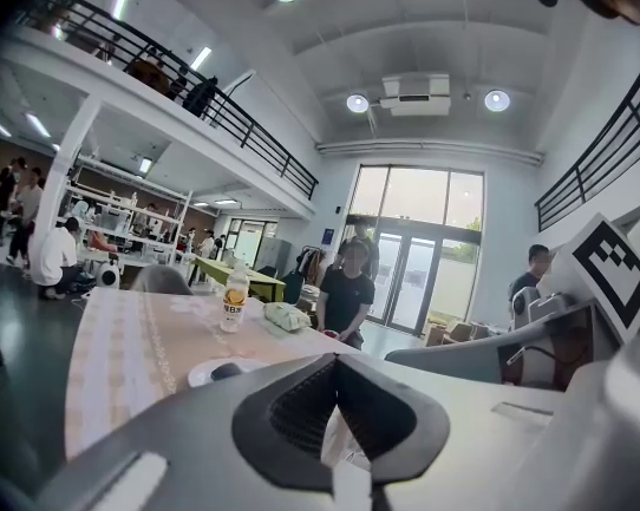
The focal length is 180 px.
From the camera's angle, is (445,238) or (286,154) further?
(286,154)

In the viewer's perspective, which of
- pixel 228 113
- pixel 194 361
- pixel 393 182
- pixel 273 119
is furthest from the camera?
pixel 393 182

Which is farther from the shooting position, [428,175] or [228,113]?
[428,175]

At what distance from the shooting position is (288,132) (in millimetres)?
4104

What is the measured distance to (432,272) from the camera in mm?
3610

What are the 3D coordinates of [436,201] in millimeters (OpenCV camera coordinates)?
(2888, -1413, 3860)

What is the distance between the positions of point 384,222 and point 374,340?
295.4 centimetres

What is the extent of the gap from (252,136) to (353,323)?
4039 millimetres

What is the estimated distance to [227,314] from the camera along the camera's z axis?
0.451 m

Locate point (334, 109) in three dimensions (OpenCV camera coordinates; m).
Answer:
(0.333, -4.144, 4.260)

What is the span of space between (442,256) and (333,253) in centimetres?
268.4

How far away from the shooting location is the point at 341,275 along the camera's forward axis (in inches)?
59.05

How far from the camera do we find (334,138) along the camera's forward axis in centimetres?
497.4

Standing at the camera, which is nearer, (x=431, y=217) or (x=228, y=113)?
(x=228, y=113)

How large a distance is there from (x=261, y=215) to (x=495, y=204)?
657.4cm

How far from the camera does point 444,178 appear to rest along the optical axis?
3834 millimetres

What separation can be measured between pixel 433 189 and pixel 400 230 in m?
1.435

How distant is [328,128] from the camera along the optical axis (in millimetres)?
4933

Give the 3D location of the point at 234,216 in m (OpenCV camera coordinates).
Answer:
(-3.085, -1.416, 6.127)

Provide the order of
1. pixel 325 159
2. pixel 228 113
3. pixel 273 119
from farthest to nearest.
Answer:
pixel 325 159 → pixel 273 119 → pixel 228 113

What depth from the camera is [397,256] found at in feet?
13.504

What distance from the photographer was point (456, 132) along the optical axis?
10.144ft

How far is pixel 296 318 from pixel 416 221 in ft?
14.329
